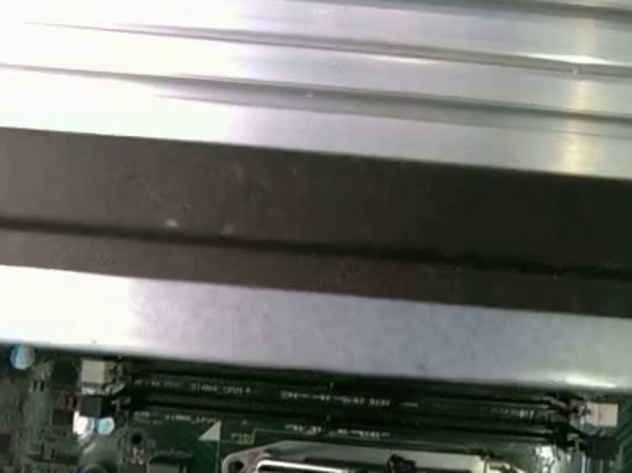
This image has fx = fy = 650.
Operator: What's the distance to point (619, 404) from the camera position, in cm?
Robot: Approximately 20.2 centimetres
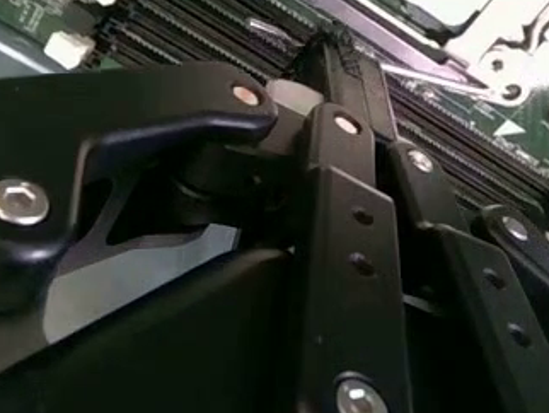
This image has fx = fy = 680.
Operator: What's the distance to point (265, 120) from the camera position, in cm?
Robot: Approximately 11.3 centimetres
